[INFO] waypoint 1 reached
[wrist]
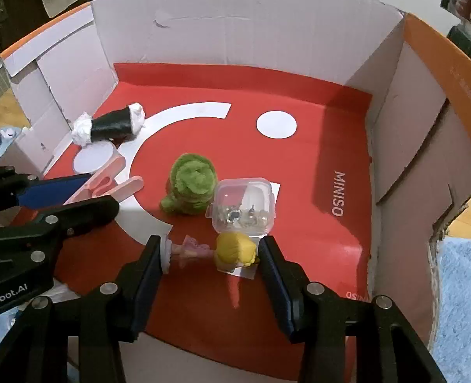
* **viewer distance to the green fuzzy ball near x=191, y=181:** 12 centimeters
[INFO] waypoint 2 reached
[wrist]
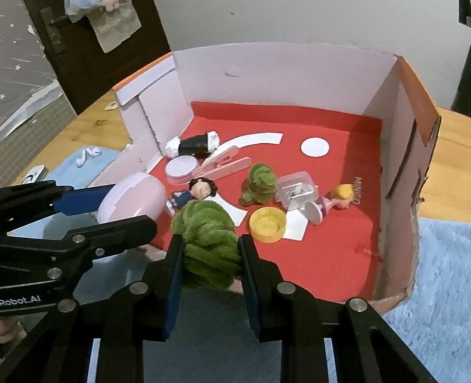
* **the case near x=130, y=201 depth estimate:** 14 centimeters
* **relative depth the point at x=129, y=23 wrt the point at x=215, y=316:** 90 centimeters
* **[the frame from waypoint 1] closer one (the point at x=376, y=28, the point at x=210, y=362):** the point at x=210, y=362
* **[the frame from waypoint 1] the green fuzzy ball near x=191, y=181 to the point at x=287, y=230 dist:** 6 centimeters
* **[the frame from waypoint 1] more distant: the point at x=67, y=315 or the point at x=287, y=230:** the point at x=287, y=230
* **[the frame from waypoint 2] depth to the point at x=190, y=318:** 17 centimeters
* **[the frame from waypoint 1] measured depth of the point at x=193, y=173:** 13 centimeters
